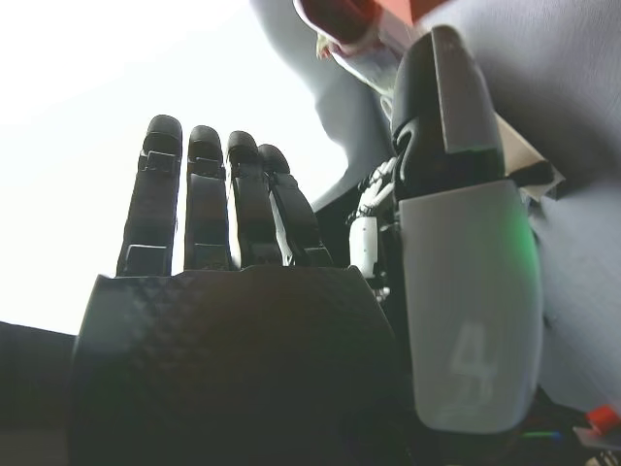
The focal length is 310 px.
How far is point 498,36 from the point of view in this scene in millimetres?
206

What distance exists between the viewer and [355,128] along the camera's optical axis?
1.830 ft

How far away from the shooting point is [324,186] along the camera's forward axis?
2.033ft

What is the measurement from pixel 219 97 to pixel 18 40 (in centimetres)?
22.4

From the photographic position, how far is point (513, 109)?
0.235 m

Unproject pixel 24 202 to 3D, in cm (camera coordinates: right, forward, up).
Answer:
(-42.0, 42.9, 7.0)

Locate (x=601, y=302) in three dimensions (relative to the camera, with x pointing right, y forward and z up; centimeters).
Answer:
(26.8, 27.2, -4.8)

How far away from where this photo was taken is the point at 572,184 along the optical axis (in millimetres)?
223

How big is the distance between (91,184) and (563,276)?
624 mm

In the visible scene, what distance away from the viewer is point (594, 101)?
0.555ft

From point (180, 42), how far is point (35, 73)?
0.169 meters

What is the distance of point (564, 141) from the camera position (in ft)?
0.676

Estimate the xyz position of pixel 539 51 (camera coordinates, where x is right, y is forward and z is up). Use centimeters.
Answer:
(14.3, 18.4, 12.5)

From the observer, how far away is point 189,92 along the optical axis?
0.412 metres

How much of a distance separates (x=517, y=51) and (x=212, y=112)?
14.92 inches

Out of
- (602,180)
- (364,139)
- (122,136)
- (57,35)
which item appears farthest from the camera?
(364,139)

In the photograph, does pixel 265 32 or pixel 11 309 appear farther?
pixel 11 309

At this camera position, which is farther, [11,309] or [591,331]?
[11,309]

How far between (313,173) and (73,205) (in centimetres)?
40.1

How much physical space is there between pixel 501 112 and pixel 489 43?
0.185 feet

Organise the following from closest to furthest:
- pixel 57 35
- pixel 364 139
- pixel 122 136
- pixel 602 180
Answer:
pixel 602 180 → pixel 57 35 → pixel 122 136 → pixel 364 139

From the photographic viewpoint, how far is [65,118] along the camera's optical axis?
377 millimetres

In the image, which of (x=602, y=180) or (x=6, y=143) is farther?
(x=6, y=143)
